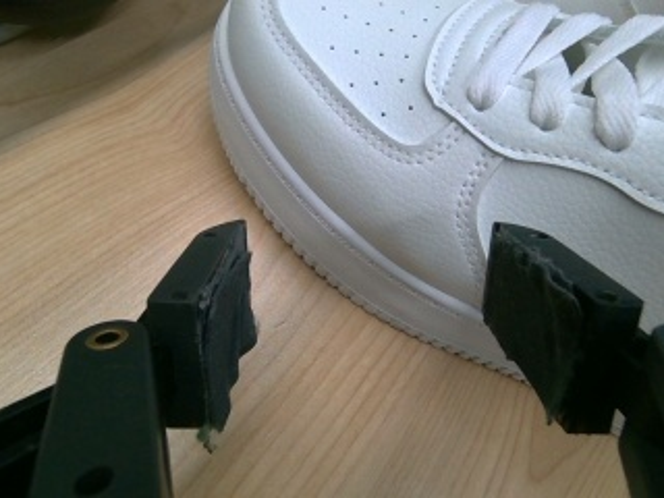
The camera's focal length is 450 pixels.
depth at the surface at (x=160, y=264): 14.6 centimetres
the surface at (x=154, y=144) z distance from camera: 16.4 centimetres
the surface at (x=526, y=274) camera depth: 8.5 centimetres
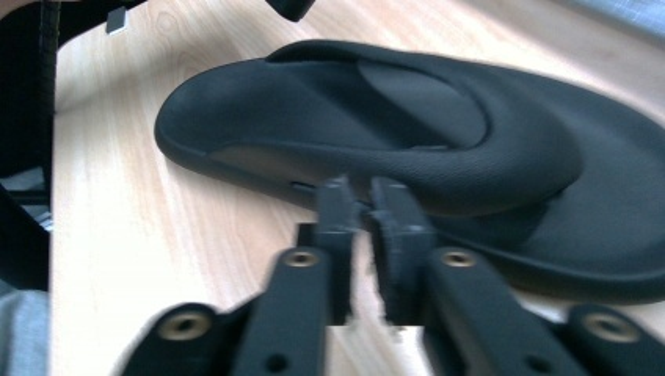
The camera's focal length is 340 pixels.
depth at the surface at (x=618, y=107): 16.5 centimetres
the surface at (x=510, y=226) z distance from camera: 12.6 centimetres
the surface at (x=185, y=263) camera depth: 18.6 centimetres
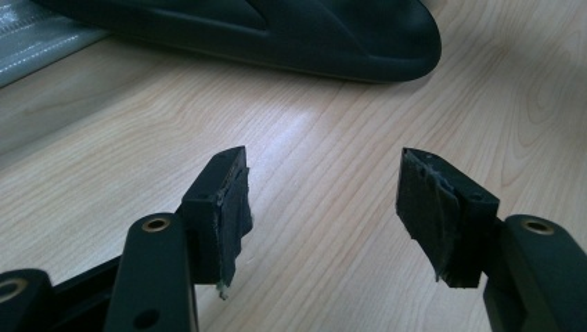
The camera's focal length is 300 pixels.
depth at the surface at (x=413, y=174): 9.3 centimetres
the surface at (x=550, y=116) z distance from camera: 24.2 centimetres
the surface at (x=420, y=226) camera depth: 9.0 centimetres
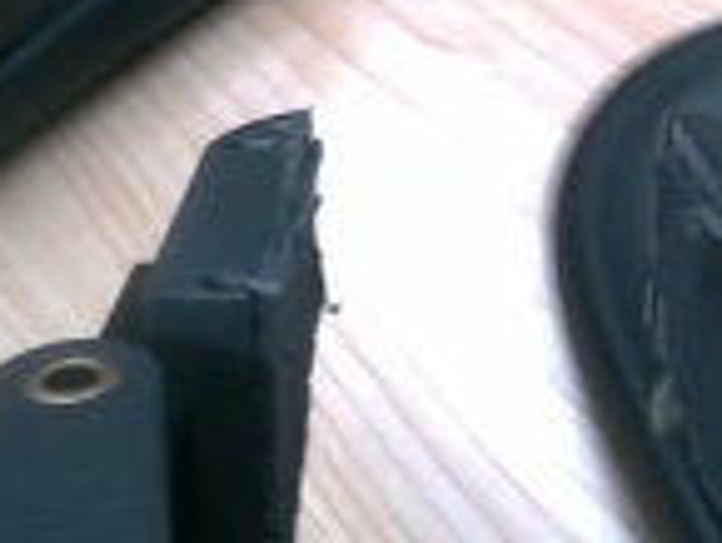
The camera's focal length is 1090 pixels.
depth at the surface at (x=97, y=206): 23.7 centimetres
the surface at (x=201, y=2) z distance from camera: 24.7 centimetres
the surface at (x=32, y=176) camera depth: 24.6 centimetres
